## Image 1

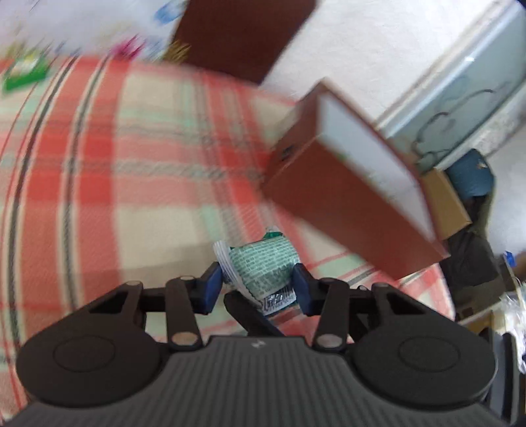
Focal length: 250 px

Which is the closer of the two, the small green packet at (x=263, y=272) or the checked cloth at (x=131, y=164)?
The small green packet
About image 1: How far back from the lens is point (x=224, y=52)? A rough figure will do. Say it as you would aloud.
Thirty-two centimetres
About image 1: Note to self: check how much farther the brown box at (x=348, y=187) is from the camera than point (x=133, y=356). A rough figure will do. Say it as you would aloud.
Seventeen centimetres
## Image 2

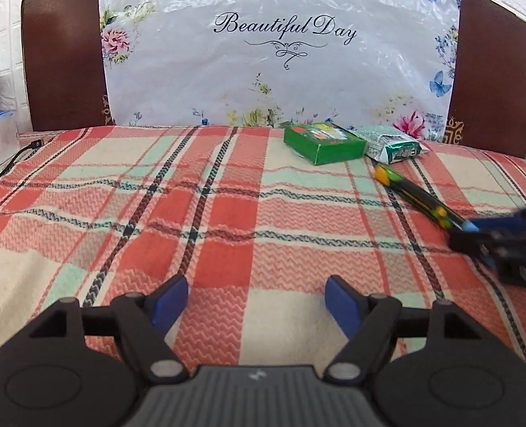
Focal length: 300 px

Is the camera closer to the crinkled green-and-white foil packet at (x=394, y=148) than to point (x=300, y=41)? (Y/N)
Y
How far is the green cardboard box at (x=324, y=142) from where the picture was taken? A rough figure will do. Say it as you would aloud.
Twenty-six centimetres
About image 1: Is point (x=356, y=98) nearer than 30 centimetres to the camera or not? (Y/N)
N
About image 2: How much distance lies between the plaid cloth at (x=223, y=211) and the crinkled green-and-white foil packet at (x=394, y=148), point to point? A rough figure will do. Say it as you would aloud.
Seventeen centimetres
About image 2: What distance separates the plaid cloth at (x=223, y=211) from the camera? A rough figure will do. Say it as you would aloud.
Twenty centimetres
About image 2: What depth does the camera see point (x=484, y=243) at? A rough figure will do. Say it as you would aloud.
Fifteen centimetres
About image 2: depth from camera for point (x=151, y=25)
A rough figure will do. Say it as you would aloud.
Twenty-nine centimetres
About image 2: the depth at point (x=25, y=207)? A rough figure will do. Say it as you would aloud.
Eighteen centimetres
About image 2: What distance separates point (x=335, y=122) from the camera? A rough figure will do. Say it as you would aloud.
Thirty-six centimetres
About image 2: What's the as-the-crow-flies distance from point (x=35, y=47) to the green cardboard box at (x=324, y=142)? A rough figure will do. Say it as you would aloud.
Forty-four centimetres
